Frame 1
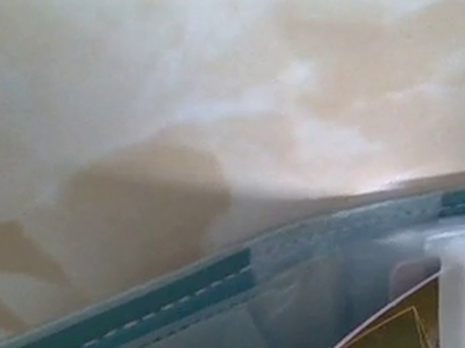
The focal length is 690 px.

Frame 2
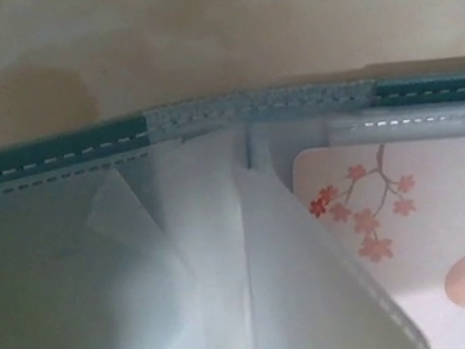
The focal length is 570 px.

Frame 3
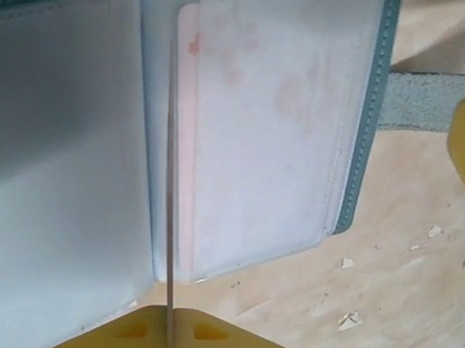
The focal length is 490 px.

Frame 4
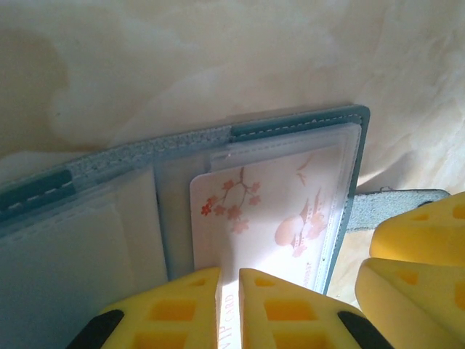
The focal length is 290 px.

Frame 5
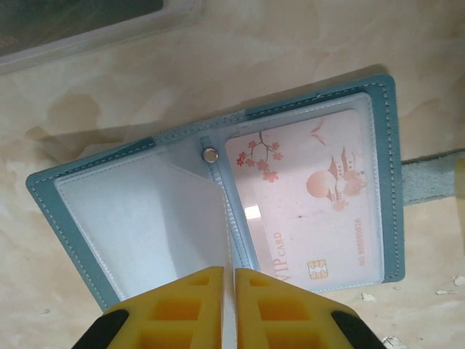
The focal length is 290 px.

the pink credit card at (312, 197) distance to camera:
12.6 centimeters
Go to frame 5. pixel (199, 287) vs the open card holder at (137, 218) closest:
pixel (199, 287)
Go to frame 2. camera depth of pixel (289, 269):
8.6 centimeters
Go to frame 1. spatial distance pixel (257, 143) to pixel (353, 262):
2.8 centimeters
